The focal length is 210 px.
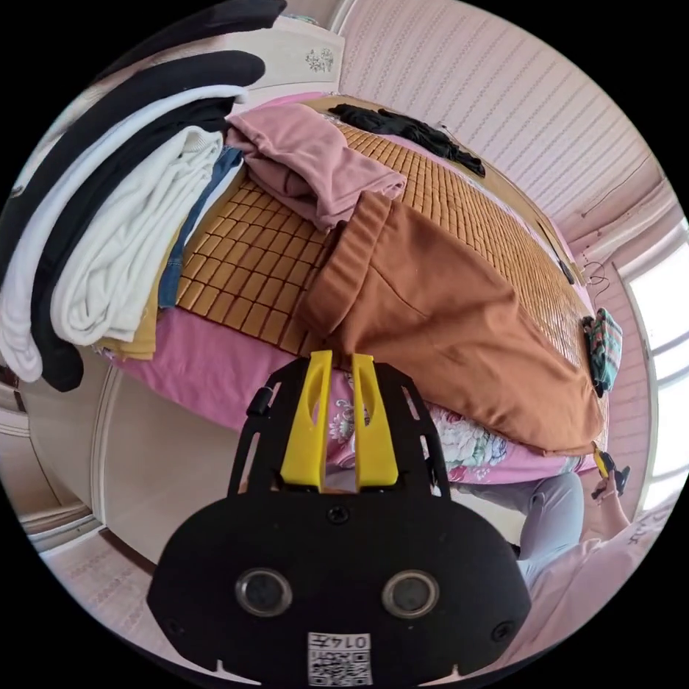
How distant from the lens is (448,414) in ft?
0.808

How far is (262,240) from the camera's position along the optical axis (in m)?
0.259

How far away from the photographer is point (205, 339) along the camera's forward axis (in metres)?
0.208

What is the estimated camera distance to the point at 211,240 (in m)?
0.241

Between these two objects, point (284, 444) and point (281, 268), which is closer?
point (284, 444)

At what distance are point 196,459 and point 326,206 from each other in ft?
2.664

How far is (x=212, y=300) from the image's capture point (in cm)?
21.8

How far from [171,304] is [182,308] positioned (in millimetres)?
18

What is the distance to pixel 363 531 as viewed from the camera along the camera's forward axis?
1.57 inches

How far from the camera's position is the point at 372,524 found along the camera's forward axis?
4.1 centimetres

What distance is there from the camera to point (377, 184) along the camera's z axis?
297 mm

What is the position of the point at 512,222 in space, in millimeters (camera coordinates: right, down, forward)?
(679, -501, 583)

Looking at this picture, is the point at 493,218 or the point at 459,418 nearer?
the point at 459,418

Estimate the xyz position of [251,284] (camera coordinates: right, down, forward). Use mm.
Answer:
(-115, -75, 236)

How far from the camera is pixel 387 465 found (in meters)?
0.063

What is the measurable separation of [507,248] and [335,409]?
660 millimetres

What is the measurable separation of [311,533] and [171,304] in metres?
0.263

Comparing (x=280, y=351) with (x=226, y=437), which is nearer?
(x=280, y=351)

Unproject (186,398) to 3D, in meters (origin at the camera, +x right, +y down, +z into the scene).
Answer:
(-0.191, 0.064, 0.201)

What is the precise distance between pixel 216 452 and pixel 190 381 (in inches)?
21.74

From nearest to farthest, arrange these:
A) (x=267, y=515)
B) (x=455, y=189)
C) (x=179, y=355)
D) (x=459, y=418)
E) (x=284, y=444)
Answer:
1. (x=267, y=515)
2. (x=284, y=444)
3. (x=179, y=355)
4. (x=459, y=418)
5. (x=455, y=189)

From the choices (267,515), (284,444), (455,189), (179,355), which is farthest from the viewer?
(455,189)

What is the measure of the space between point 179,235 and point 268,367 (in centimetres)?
20.1
